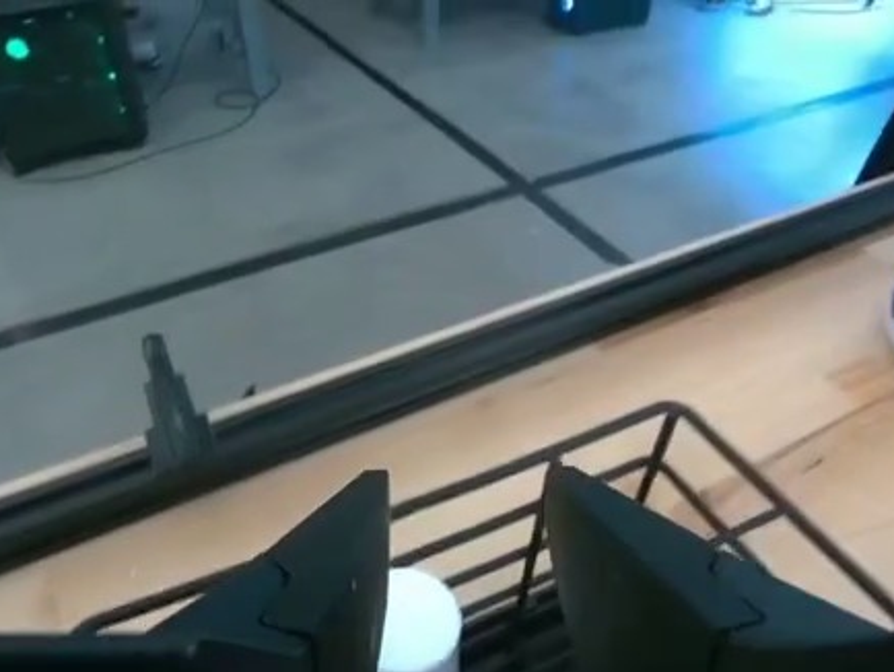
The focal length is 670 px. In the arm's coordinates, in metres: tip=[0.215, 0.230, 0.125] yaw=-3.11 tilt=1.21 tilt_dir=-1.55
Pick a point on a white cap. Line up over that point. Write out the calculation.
White cap: at (421, 627)
Where the gripper would land: (465, 602)
Error right in the image ≈ -0.009 m
Error up in the image ≈ -0.005 m
Image right, in the arm's axes = (cos(yaw), sin(yaw)) = (cos(-3.11), sin(-3.11)) = (-1.000, -0.032)
Image up, in the arm's axes = (-sin(yaw), cos(yaw)) = (0.032, -1.000)
Move = error right · image right + error up · image up = -0.009 · (-1.000, -0.032) + (-0.005) · (0.032, -1.000) = (0.009, 0.005) m
Goal = tip + move = (0.215, 0.230) + (0.009, 0.005) = (0.224, 0.235) m
Length of the move = √(0.009² + 0.005²) = 0.010 m
Already lined up (within 0.02 m)? 0.010 < 0.02, so yes
